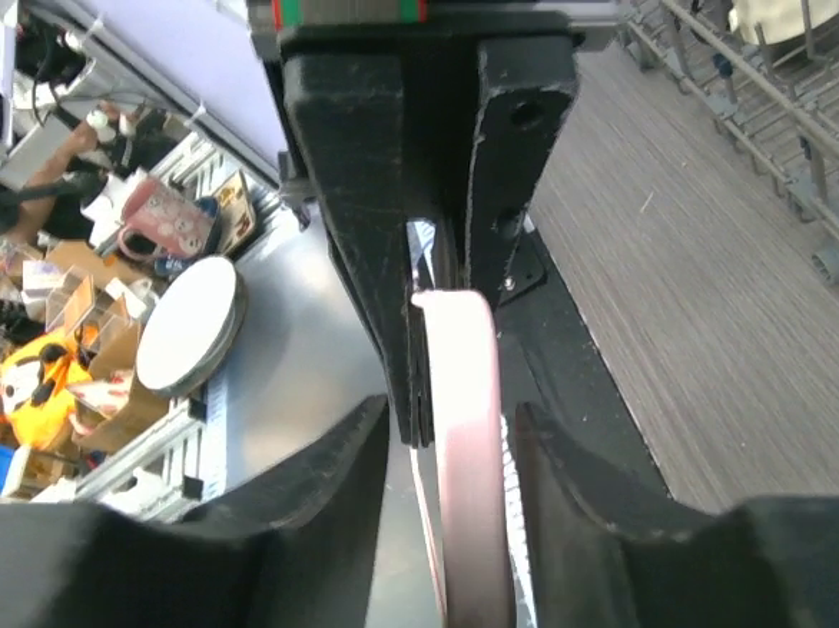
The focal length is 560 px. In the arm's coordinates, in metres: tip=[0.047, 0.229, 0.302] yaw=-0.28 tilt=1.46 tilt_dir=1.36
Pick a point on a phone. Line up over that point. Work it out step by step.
Phone: at (466, 474)
Spot straight below the gripper: (707, 577)
Gap right in the image: about 0.023 m (measured in the arm's xy plane; from this camera angle, the point appears left of the landing spot)
Gap up in the image: about -0.031 m (measured in the arm's xy plane; from this camera angle, the point appears above the landing spot)
Image right, in the arm's axes = (cos(yaw), sin(yaw)) = (cos(-0.28), sin(-0.28)) = (0.961, -0.276)
Image up, in the arm's axes = (-sin(yaw), cos(yaw)) = (0.276, 0.961)
Move = gap right * image right + gap up * image up = 0.023 * (0.961, -0.276) + (-0.031) * (0.276, 0.961) = (0.014, -0.036) m
Target = tip + move = (0.047, 0.229) + (0.014, -0.036) = (0.061, 0.193) m
Distance to move = sqrt(0.014^2 + (-0.036)^2) = 0.039 m
Already lined up (within 0.02 m)? 0.039 >= 0.02, so no
